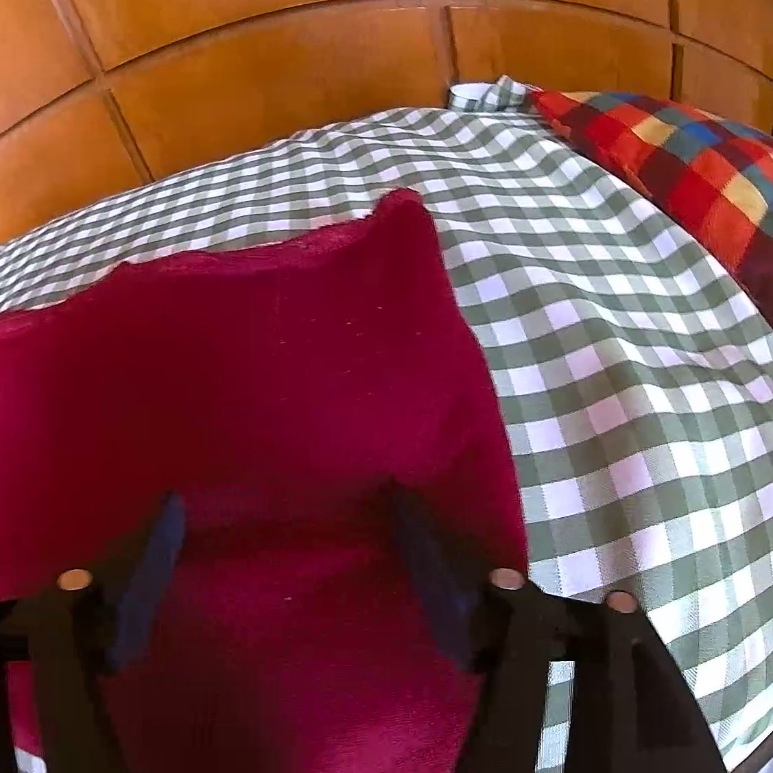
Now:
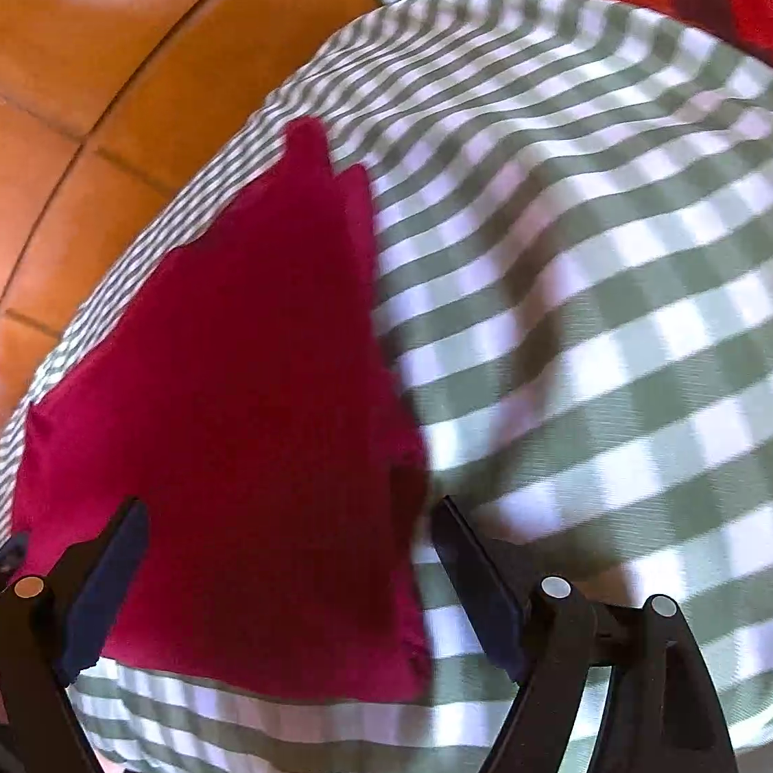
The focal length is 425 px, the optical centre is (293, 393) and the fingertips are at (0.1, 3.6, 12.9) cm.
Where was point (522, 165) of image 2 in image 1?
[603, 354]
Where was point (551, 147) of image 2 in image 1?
[625, 347]
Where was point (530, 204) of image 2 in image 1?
[605, 392]
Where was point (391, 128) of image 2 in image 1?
[468, 245]
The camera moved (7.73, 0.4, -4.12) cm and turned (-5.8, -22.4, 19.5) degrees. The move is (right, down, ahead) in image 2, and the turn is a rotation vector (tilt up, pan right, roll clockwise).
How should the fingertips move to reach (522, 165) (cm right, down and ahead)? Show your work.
In image 1: (603, 354)
Lens distortion: too large to triangulate
Depth ≈ 12.5 cm
Right of the camera ≈ 8.6 cm
Down from the camera ≈ -8.5 cm
From the fingertips = (right, down, depth) - fingertips = (8.6, -8.5, 12.5) - (0.1, 3.6, 12.9) = (8.5, -12.1, -0.4) cm
Would closing now pinch that exact spot? no
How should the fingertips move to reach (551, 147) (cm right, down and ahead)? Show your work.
In image 1: (625, 347)
Lens distortion: too large to triangulate
Depth ≈ 11.6 cm
Right of the camera ≈ 9.6 cm
Down from the camera ≈ -9.2 cm
From the fingertips = (right, down, depth) - fingertips = (9.6, -9.2, 11.6) - (0.1, 3.6, 12.9) = (9.5, -12.8, -1.3) cm
Would closing now pinch that exact spot? no
